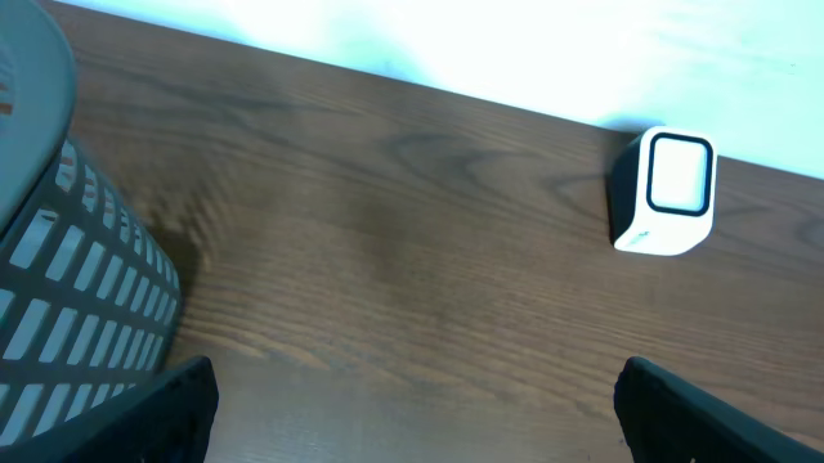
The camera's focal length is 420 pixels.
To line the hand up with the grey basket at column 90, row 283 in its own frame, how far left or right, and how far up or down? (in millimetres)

Go 177 mm left and 53 mm down.

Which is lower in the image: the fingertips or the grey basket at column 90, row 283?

The fingertips are lower in the image.

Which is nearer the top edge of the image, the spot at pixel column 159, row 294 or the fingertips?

The spot at pixel column 159, row 294 is nearer the top of the image than the fingertips.

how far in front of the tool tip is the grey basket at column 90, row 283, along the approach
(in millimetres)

About 119 mm along the axis.

